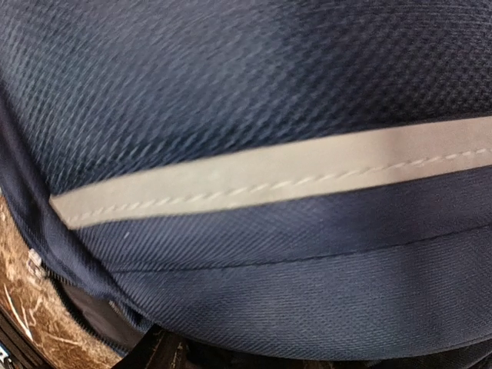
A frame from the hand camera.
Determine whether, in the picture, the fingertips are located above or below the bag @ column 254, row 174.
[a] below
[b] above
[a] below
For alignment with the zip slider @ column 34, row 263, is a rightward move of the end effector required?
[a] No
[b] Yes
[a] No
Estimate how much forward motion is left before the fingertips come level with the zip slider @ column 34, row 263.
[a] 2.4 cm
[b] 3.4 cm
[b] 3.4 cm
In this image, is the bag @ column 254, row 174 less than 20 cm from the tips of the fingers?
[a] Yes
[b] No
[a] Yes
